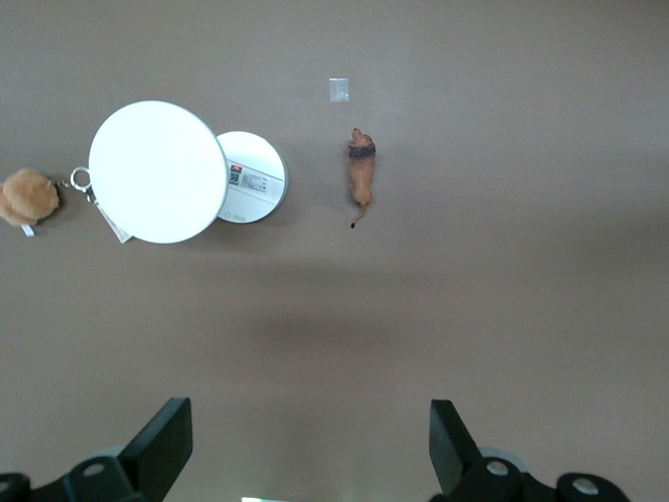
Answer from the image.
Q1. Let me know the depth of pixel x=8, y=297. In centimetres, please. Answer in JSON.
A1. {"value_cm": 58.4}

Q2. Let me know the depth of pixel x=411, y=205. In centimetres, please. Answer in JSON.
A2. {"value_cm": 56.3}

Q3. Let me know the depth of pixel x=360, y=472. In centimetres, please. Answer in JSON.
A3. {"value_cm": 64.8}

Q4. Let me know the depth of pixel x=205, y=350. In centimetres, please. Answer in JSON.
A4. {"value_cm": 60.4}

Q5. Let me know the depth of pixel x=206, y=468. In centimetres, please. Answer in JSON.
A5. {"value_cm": 64.4}

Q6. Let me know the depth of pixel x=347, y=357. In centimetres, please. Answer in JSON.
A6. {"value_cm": 60.7}

